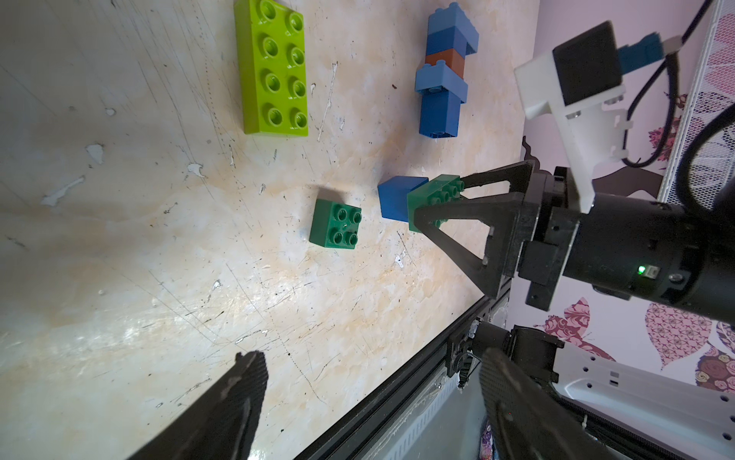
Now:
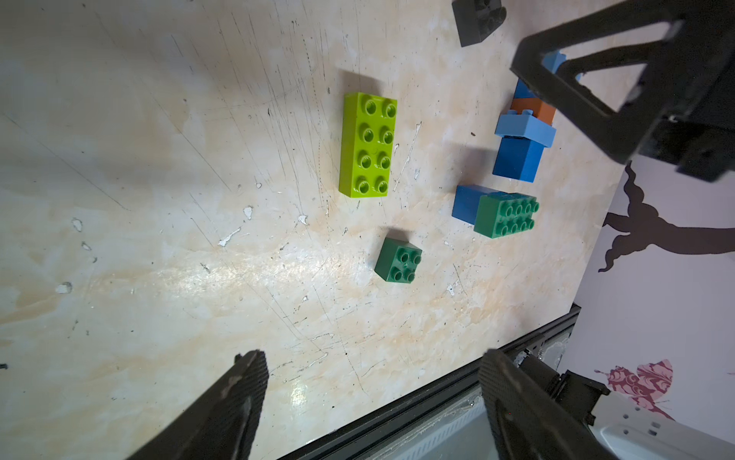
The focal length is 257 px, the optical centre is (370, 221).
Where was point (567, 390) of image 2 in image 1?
[518, 344]
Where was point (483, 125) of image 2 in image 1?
[402, 79]
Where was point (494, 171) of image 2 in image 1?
[420, 131]
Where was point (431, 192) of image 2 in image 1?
[361, 147]
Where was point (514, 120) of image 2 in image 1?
[430, 71]
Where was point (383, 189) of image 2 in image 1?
[301, 123]
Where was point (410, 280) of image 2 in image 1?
[353, 244]
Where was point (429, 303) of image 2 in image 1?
[379, 278]
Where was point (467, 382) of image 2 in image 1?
[431, 363]
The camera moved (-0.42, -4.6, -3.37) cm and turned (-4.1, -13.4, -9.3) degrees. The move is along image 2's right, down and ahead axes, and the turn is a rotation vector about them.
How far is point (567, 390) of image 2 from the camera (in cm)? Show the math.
In image 1: (518, 344)
Lens distortion: small, but non-square pixels can throw off triangulation
Depth ≈ 41.5 cm
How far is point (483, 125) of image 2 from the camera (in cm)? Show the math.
In image 1: (402, 79)
Lens distortion: small, but non-square pixels can throw off triangulation
Depth ≈ 26.1 cm
